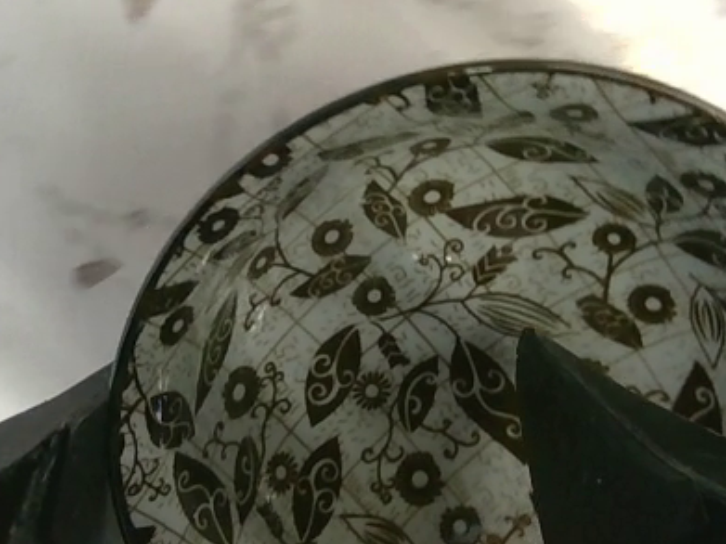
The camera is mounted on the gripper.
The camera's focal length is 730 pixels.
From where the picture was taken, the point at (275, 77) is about 14.9 centimeters away.
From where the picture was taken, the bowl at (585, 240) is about 13.5 centimeters away.
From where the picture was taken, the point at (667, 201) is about 12.1 centimeters away.
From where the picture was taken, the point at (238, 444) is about 12.9 centimeters away.
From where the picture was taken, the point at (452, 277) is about 14.4 centimeters away.
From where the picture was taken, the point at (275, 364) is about 13.7 centimeters away.
